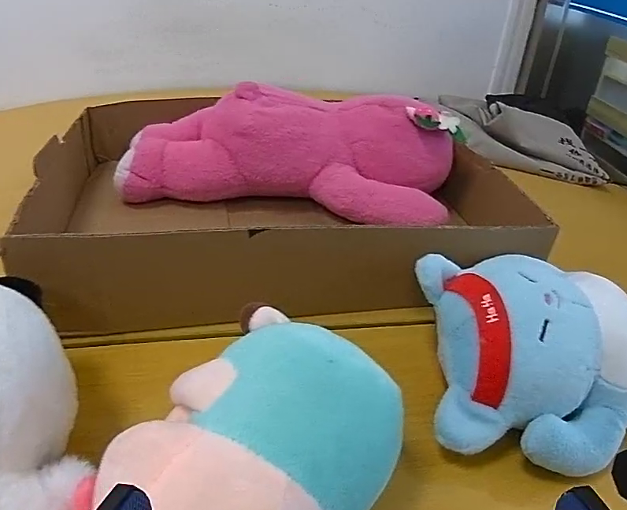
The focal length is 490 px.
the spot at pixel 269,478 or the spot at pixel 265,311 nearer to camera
the spot at pixel 269,478
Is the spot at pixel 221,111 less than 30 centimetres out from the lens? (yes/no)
no
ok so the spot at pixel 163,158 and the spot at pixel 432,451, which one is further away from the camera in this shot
the spot at pixel 163,158
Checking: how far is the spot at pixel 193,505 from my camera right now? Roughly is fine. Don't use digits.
fifteen centimetres
